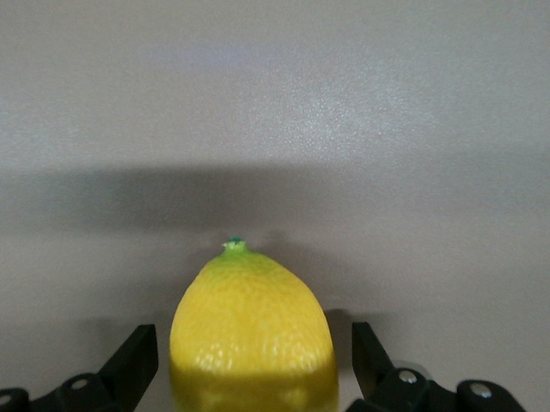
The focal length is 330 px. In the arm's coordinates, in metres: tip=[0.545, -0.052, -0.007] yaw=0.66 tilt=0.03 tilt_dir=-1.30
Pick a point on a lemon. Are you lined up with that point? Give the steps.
Lemon: pixel (252, 335)
Spot straight below the gripper: (255, 328)
Offset right in the picture: about 0.003 m
Offset up in the picture: about 0.027 m (measured in the arm's xy plane; from this camera angle, the point appears below the landing spot)
Picture right, in the arm's axes = (cos(yaw), sin(yaw)) = (cos(0.66), sin(0.66)) = (0.790, 0.613)
Picture up, in the arm's axes = (-sin(yaw), cos(yaw)) = (-0.613, 0.790)
Move = offset right * picture right + offset up * picture up = 0.003 * (0.790, 0.613) + 0.027 * (-0.613, 0.790) = (-0.014, 0.023) m
Goal = tip + move = (0.545, -0.052) + (-0.014, 0.023) = (0.531, -0.029) m
Length of the move = sqrt((-0.014)^2 + 0.023^2) = 0.027 m
Lined up (within 0.02 m)? 0.027 >= 0.02, so no
